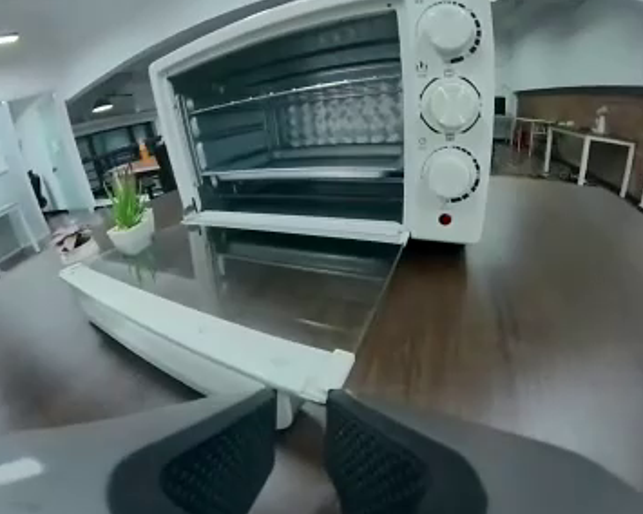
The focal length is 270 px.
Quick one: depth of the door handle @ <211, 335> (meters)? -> 0.140 meters
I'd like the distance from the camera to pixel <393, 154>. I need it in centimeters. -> 45.5 centimeters
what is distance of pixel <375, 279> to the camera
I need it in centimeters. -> 25.2 centimeters
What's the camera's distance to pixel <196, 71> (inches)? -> 12.1 inches
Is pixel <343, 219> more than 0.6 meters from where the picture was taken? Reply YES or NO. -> NO
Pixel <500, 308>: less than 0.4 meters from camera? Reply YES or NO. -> YES
